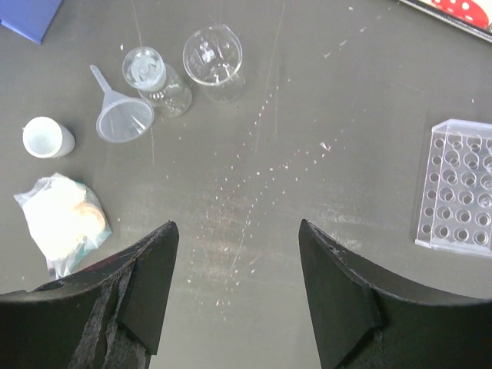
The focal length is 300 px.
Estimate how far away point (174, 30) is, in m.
0.363
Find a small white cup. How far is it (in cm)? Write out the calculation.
Pixel: (47, 138)
Edge pixels: (48, 118), (48, 157)
Size in the image = 157 - 118 = 39 px
Actual size ≈ 4.4 cm
Depth = focal length × actual size / size in the image = 300 × 4.4 / 39 = 33.8 cm
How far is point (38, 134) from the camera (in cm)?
33.5
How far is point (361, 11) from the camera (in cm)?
34.6
